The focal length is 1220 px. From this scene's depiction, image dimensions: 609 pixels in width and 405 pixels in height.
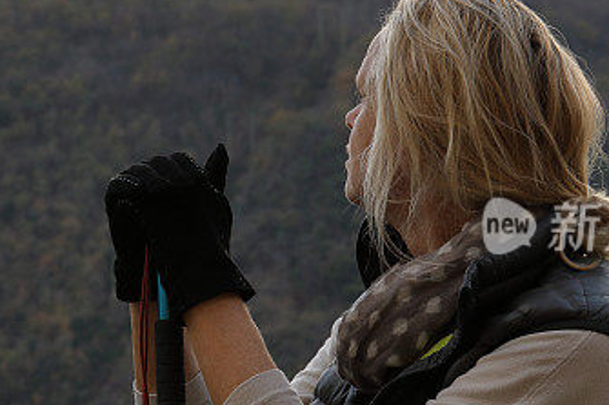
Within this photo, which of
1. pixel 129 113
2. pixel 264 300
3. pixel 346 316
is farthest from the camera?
pixel 129 113

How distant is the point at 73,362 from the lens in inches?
630

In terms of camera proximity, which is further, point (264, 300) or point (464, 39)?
point (264, 300)

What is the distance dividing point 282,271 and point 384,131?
52.3 feet

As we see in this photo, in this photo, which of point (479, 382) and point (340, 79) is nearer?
point (479, 382)

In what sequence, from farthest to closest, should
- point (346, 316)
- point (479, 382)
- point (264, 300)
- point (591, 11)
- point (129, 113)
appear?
point (591, 11), point (129, 113), point (264, 300), point (346, 316), point (479, 382)

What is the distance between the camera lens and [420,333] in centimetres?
147

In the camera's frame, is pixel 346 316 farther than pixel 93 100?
No

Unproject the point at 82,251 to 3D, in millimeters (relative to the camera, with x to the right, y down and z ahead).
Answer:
(-3304, 731, 18052)

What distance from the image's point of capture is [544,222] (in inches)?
57.2

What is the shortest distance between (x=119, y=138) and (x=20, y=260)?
4124 mm

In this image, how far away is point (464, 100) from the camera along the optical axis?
1.51 metres

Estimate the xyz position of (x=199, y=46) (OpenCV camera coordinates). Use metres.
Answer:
(-2.12, -3.14, 24.57)

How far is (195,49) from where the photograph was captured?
2452cm

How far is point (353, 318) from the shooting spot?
1538 mm

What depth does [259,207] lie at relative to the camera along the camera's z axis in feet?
62.9

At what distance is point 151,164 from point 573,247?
510 millimetres

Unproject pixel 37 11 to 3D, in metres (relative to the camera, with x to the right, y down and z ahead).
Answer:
(-5.67, -4.07, 25.67)

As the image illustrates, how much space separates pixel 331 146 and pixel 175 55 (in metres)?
5.67

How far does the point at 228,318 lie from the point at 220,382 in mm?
77

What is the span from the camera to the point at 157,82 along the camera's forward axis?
23.7 meters

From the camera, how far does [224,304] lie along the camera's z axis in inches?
58.1

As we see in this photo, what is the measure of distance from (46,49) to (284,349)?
1139 cm
